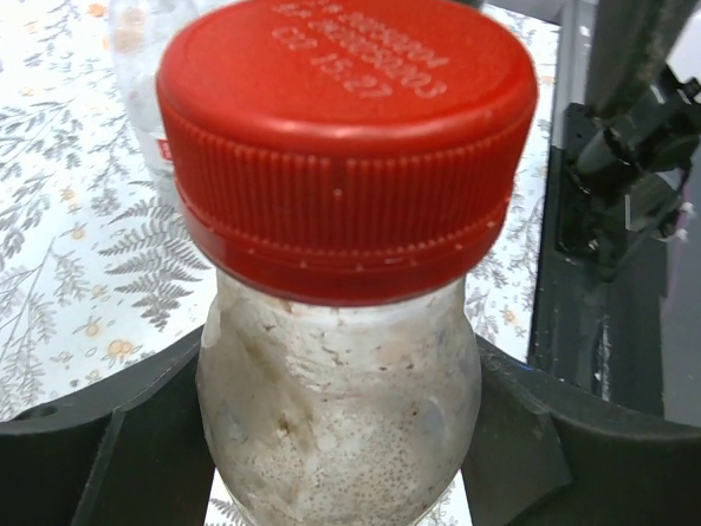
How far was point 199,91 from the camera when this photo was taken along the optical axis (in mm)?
42

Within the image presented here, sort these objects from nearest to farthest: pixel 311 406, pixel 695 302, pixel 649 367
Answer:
1. pixel 311 406
2. pixel 649 367
3. pixel 695 302

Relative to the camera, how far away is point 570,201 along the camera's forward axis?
0.47m

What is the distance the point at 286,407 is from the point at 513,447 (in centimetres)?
4.5

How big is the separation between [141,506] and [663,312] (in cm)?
49.0

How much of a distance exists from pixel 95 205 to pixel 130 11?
0.696 ft

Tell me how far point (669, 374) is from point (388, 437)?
0.44 metres

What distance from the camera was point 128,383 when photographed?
0.09m

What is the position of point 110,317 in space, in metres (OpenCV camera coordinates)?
(-0.190, 0.043, 0.361)

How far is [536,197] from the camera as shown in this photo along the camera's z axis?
475mm

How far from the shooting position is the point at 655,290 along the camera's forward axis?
0.45 m

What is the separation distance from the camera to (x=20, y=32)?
18.51 inches

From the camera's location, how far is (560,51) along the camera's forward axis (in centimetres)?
58.1

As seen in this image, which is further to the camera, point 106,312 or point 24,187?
point 24,187

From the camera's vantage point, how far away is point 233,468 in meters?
0.09

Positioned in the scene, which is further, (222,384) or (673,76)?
(673,76)

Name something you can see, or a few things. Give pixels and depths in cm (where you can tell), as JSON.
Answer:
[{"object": "red cap", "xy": [345, 138], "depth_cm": 4.0}, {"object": "labelled bottle", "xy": [150, 38], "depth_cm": 24.9}, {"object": "small clear bottle", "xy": [339, 422]}]

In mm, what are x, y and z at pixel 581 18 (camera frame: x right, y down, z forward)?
(301, -319, 611)
